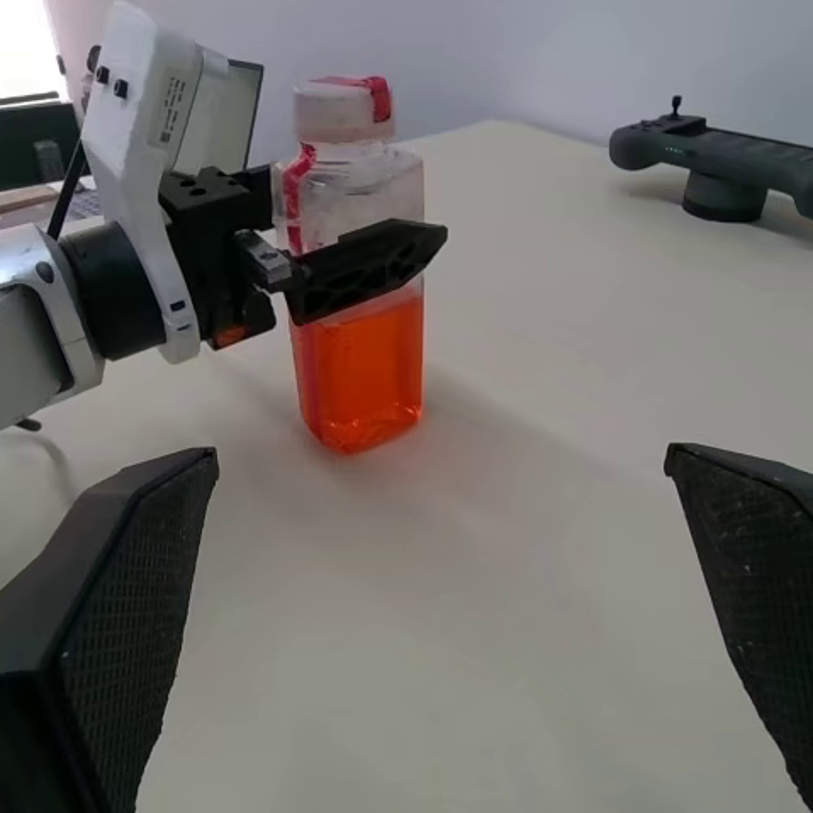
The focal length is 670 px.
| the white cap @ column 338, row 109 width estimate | 2.3 centimeters |
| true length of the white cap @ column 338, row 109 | 3.7 centimeters |
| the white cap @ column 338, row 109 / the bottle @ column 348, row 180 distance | 2.6 centimeters |
